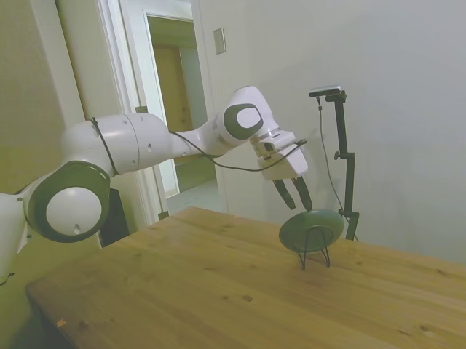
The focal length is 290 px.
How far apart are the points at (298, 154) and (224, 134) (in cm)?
17.8
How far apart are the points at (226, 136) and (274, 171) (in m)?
0.182
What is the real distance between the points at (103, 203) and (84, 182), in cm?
4.1
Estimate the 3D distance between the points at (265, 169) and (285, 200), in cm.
10.3
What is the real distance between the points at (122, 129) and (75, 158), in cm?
8.8
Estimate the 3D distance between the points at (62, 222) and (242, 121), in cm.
40.8
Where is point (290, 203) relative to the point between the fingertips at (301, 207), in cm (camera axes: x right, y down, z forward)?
-2.0, -0.8, 3.7
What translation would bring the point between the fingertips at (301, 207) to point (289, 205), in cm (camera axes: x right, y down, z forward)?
-2.4, -0.2, 3.5
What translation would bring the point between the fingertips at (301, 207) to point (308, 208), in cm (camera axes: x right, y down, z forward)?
0.7, -0.4, -4.7
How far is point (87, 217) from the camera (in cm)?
40.6
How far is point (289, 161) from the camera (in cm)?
66.1
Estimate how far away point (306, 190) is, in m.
0.714
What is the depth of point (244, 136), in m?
0.656
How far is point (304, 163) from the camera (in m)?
0.668
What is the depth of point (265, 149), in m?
0.708
